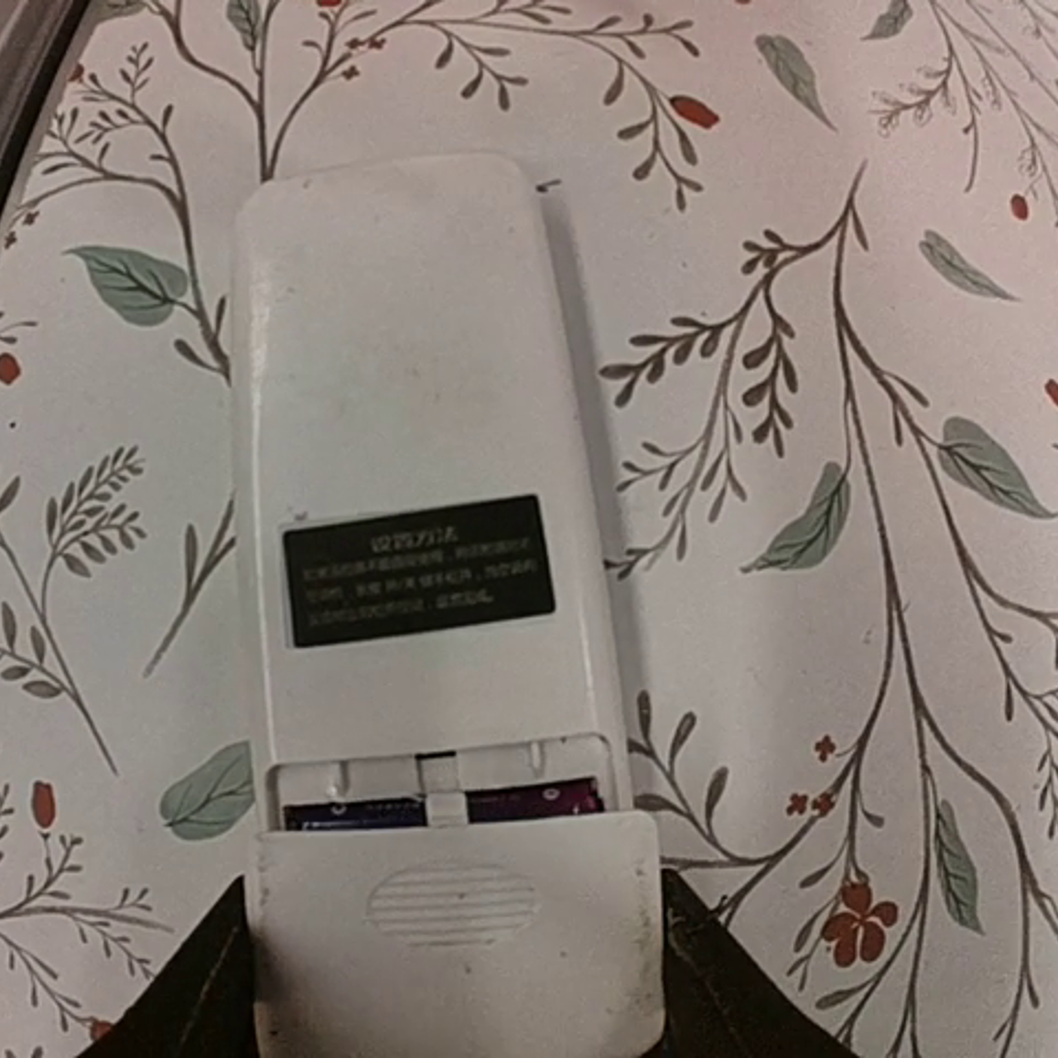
**Question:** If I'm looking through this camera, how far away is the dark label seen at <452, 567>? Roughly is fine. Answer in a sentence.
**Answer:** Along the camera's viewing axis, the dark label seen at <452, 567> is 4 inches out.

